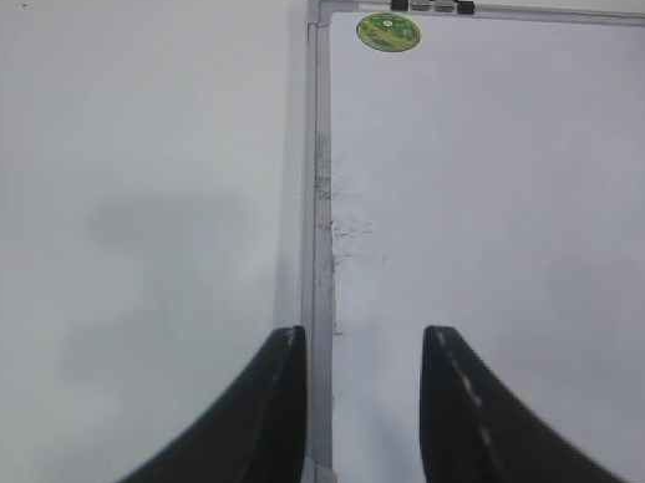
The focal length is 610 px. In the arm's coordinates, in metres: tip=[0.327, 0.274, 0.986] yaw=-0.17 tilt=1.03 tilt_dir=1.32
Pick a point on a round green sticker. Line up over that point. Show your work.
Round green sticker: pixel (389, 32)
Spot straight below the gripper: below the picture
Offset right in the picture ≈ 0.049 m
Offset up in the picture ≈ 0.367 m
Picture right, in the arm's axes = (cos(yaw), sin(yaw)) = (cos(-0.17), sin(-0.17)) = (0.986, -0.169)
Picture up, in the arm's axes = (-sin(yaw), cos(yaw)) = (0.169, 0.986)
Move = offset right × picture right + offset up × picture up = 0.049 × (0.986, -0.169) + 0.367 × (0.169, 0.986) = (0.110, 0.354) m
New position = tip + move = (0.327, 0.274) + (0.110, 0.354) = (0.437, 0.628) m
Distance to move = √(0.110² + 0.354²) = 0.371 m
Lined up already (within 0.02 m)? 0.371 ≥ 0.02, so no
